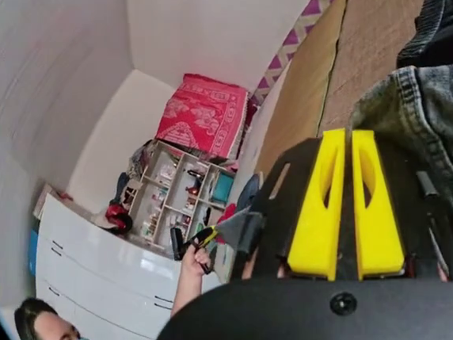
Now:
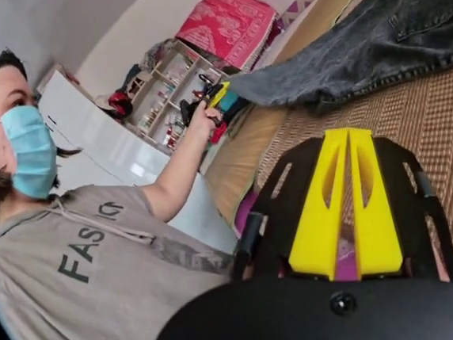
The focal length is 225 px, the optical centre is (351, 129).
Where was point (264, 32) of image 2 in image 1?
[241, 114]
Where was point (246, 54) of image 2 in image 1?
[229, 141]
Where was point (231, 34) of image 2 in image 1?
[209, 124]
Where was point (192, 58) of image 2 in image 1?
[177, 155]
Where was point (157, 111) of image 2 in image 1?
[156, 216]
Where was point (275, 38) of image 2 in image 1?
[253, 117]
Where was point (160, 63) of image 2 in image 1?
[147, 168]
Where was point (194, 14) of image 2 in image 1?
[168, 112]
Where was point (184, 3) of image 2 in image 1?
[156, 99]
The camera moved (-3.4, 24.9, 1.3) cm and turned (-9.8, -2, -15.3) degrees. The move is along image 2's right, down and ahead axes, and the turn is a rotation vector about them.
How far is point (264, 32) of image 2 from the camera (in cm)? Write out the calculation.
Match in image 1: (241, 114)
Lens distortion: too large to triangulate
Depth by eye ≈ 251.1 cm
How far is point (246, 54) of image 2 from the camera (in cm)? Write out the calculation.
Match in image 1: (229, 141)
Lens distortion: too large to triangulate
Depth by eye ≈ 241.6 cm
